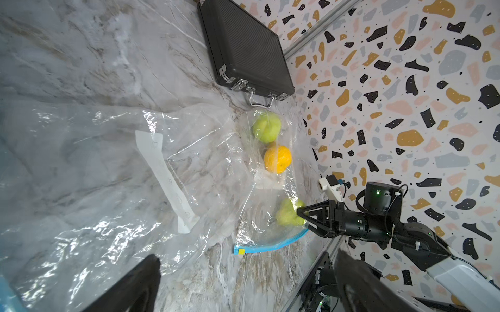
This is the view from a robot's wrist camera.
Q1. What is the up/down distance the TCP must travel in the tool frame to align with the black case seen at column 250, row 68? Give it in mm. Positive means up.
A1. +85

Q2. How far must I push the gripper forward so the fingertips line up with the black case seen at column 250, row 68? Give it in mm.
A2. 408

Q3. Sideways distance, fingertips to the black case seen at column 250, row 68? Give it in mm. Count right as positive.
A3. +10

